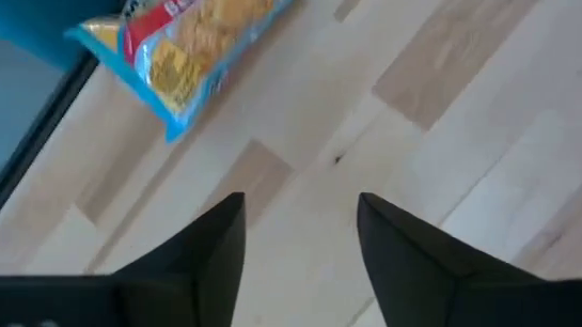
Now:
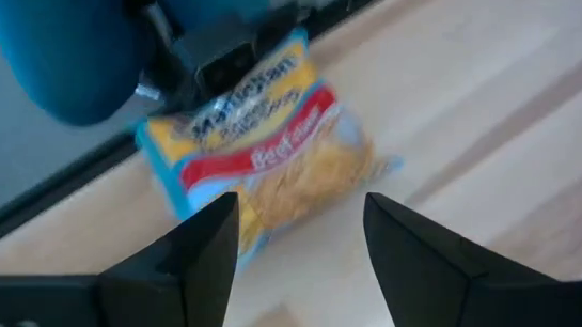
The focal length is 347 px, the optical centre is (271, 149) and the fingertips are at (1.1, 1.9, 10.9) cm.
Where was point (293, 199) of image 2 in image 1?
[214, 32]
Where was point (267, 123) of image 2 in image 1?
out of view
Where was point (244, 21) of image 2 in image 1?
out of view
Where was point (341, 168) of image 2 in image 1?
out of view
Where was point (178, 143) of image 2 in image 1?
[111, 26]
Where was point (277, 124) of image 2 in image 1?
out of view
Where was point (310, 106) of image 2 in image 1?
out of view
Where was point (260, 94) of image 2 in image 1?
out of view
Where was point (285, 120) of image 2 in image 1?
out of view
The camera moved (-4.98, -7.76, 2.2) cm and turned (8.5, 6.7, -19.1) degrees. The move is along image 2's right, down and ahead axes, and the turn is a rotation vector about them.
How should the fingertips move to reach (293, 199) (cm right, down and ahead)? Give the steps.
Same point in image 1: (214, 32)
Lens distortion: small
Corrected for the turn = (214, 32) rotated by (-8.5, -6.7, 19.1) degrees = (208, 66)
Parallax in y = 66 - 199 = -133 px
Pixels from centre = 66 - 149 = -83 px
Depth = (focal length * move down - pixels from centre * move ahead) / parallax = (347 * (-7.76) - (-83) * 2.2) / (-133) = (-2692.72 - (-182.6)) / (-133) = -2510.12 / (-133) = 18.9 cm
Right of the camera = (x - centre x) * depth / focal length = (293 - 271) * 18.9 / 347 = 1.2 cm
Down from the camera = (y - centre y) * depth / focal length = (199 - 149) * 18.9 / 347 = 2.7 cm
From the fingertips = (right, down, depth) - fingertips = (1.2, 2.7, 18.9) - (1.1, 1.9, 10.9) = (0.1, 0.8, 8.0) cm
Between the fingers? no
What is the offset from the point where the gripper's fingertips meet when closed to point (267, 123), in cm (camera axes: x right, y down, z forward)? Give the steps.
Same point in image 1: out of view, so can't triangulate
Depth: about 19.6 cm
Right of the camera = (x - centre x) * depth / focal length = (267 - 271) * 19.6 / 347 = -0.2 cm
Down from the camera = (y - centre y) * depth / focal length = (123 - 149) * 19.6 / 347 = -1.5 cm
From the fingertips = (right, down, depth) - fingertips = (-0.2, -1.5, 19.6) - (1.1, 1.9, 10.9) = (-1.3, -3.4, 8.7) cm
Between the fingers? no
